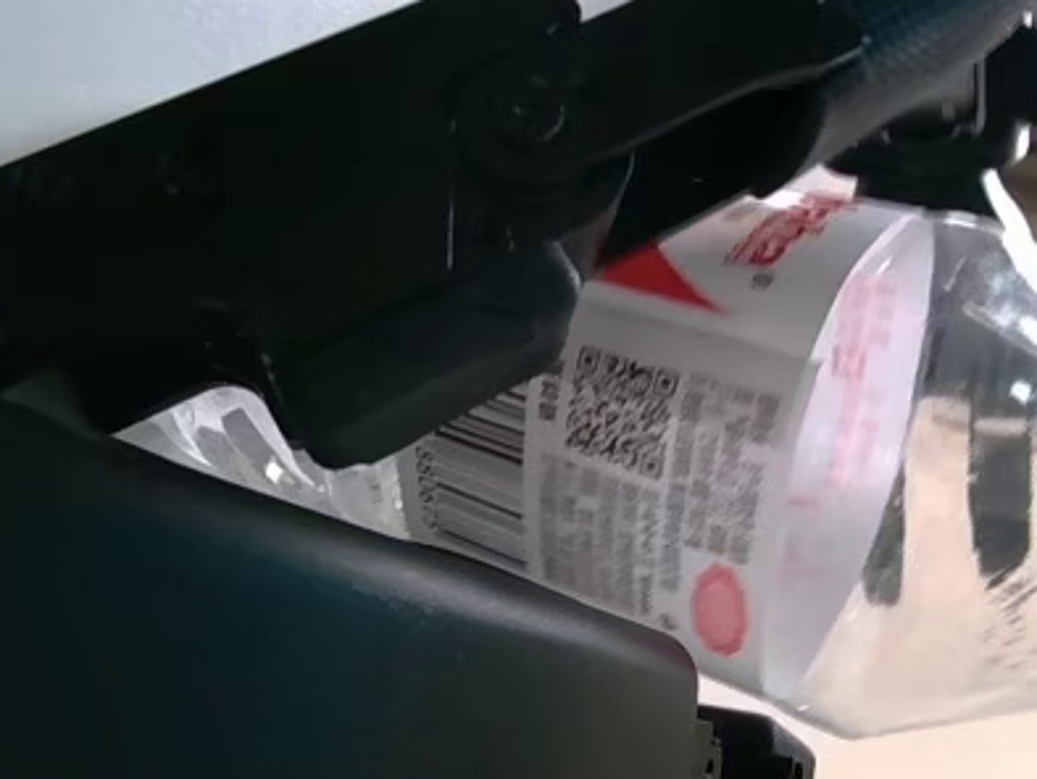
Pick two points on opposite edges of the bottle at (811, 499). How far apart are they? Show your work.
Real span ≈ 5.3 cm
Endpoints: (781, 707), (855, 204)
Span in pixels = √((855 − 781)² + (707 − 204)²) = 508 px
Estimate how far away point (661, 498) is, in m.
0.101
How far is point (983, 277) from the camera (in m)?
0.101
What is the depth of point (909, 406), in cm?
9.5
